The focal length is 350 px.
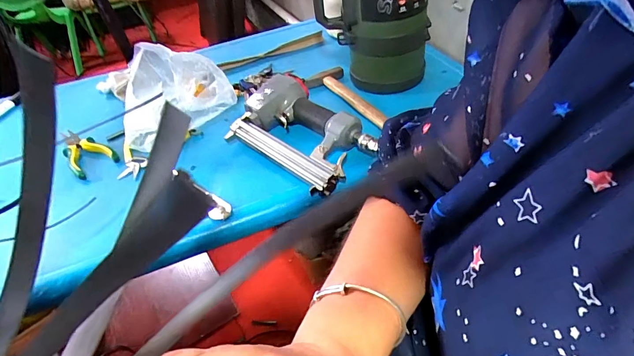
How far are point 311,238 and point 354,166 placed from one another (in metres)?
0.42

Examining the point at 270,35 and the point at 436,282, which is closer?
the point at 436,282

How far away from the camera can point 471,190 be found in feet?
0.71

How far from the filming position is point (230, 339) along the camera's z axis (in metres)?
0.89

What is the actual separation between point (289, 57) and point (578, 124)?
743mm

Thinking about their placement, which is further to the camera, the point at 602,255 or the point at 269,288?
the point at 269,288

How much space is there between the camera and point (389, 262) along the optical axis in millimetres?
279

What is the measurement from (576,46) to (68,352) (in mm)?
238

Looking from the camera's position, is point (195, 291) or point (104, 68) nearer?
point (195, 291)

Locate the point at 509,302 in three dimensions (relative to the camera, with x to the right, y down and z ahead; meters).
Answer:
(0.100, 0.065, 0.184)

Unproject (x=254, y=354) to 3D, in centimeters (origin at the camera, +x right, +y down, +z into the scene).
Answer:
(-3.0, 8.5, 17.1)

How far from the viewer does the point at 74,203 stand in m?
0.53

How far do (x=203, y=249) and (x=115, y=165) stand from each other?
25.7 cm

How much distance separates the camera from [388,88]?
67.6cm

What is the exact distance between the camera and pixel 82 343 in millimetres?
124

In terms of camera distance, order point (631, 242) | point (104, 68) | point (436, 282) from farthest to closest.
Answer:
point (104, 68) > point (436, 282) > point (631, 242)

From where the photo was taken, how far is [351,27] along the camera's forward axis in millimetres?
628

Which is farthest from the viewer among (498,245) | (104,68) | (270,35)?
(104,68)

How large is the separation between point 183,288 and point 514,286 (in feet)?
3.19

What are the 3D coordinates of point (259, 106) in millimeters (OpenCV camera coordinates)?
(-97, -121, 603)

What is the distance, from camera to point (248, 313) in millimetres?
919

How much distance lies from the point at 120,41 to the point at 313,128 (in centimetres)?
90.4

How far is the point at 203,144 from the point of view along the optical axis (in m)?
0.62
